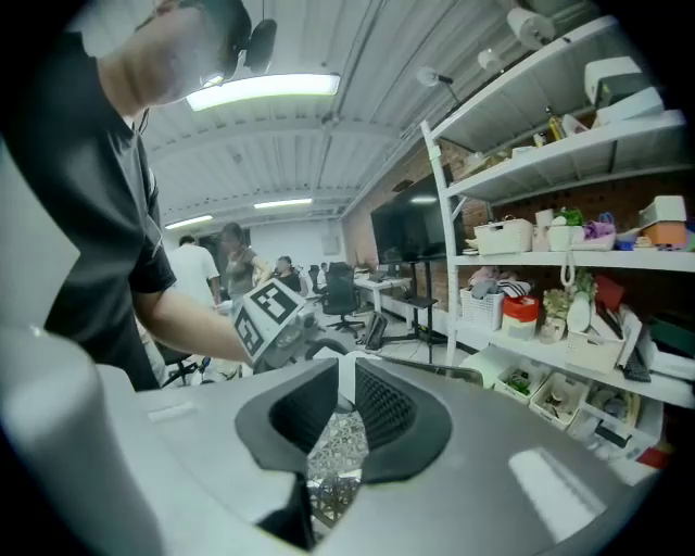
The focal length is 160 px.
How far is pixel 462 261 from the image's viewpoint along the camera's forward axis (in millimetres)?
836

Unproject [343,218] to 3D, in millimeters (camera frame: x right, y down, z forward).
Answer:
(-96, -1865, 4883)

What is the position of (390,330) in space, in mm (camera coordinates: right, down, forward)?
(642, 760, 2313)

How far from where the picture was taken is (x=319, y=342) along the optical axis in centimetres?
22.3

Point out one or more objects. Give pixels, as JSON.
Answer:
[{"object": "lid", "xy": [345, 375]}]

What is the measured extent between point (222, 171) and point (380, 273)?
121.89 inches

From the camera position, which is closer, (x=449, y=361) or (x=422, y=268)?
(x=449, y=361)

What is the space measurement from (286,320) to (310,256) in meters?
4.987

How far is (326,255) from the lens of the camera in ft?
16.736

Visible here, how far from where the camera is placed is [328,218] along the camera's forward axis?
4.967m

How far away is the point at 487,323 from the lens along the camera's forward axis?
735mm

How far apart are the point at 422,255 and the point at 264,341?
150.0 cm

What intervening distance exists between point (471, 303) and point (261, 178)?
11.803ft

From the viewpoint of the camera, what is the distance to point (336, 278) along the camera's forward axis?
9.022 feet

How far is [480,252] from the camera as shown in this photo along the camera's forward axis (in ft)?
2.265

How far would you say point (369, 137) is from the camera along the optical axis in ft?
5.680

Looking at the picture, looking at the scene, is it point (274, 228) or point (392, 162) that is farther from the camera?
point (274, 228)

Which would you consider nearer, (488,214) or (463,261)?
(463,261)
